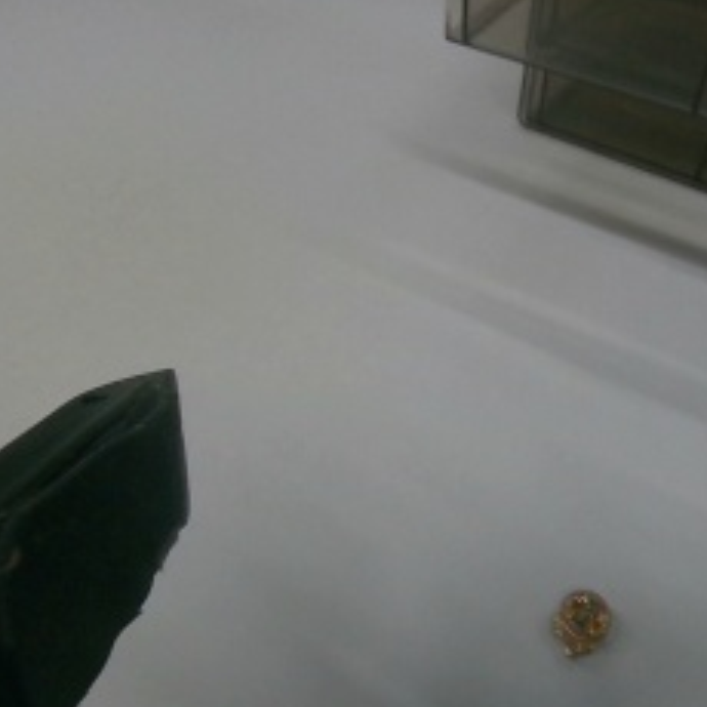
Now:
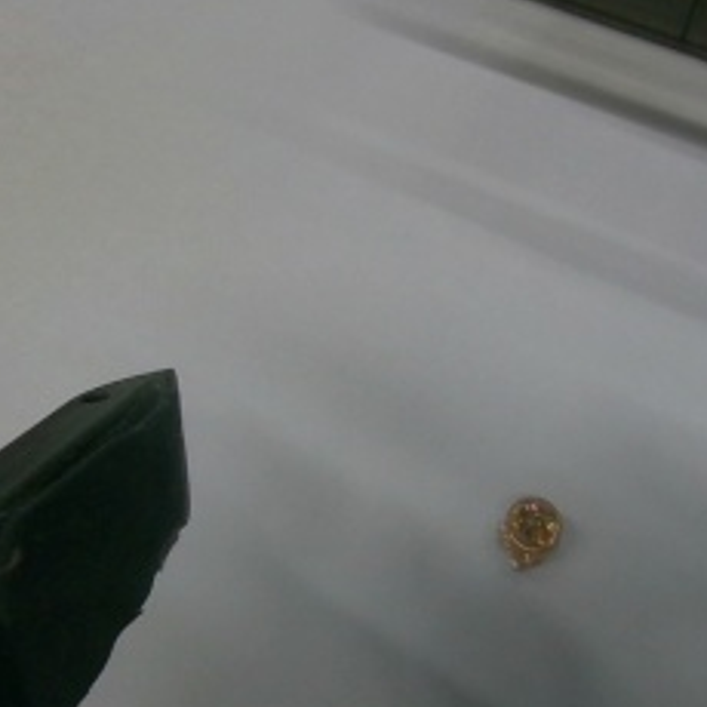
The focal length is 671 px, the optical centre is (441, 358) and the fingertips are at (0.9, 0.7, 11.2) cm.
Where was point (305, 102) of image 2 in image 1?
[362, 226]
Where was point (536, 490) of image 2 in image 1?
[586, 584]
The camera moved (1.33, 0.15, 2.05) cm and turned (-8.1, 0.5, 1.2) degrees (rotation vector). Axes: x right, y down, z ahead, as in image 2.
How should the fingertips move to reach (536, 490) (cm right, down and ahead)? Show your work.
Same point in image 1: (586, 584)
Lens distortion: small
With the camera's turn undone = (586, 584) rotated by (8.1, -0.5, -1.2) degrees = (578, 479)
Disparity in x = 578 − 536 = 42 px
Pixels from centre = 578 − 441 = 137 px
Depth = (focal length × move right − pixels from centre × move ahead) / disparity = (671 × 1.33 − 137 × 2.05) / 42 = (892.43 − 280.85) / 42 = 611.58 / 42 = 14.6 cm
Right of the camera = (x − centre x) × depth / focal length = (536 − 441) × 14.6 / 671 = 2.1 cm
Down from the camera = (y − centre y) × depth / focal length = (490 − 358) × 14.6 / 671 = 2.9 cm
From the fingertips = (right, down, depth) − fingertips = (2.1, 2.9, 14.6) − (0.9, 0.7, 11.2) = (1.2, 2.2, 3.4) cm
Would closing now pinch that exact spot? no
